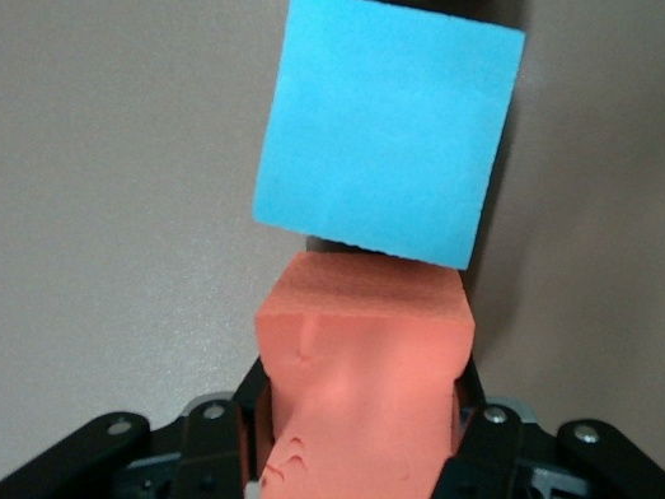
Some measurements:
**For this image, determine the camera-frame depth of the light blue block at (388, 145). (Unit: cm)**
12.5cm, roughly.

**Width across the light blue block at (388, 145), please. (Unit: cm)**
About 5.8cm across.

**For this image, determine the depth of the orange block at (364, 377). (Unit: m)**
0.130m from the camera.

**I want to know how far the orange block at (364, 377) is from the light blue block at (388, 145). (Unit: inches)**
About 2.4in.

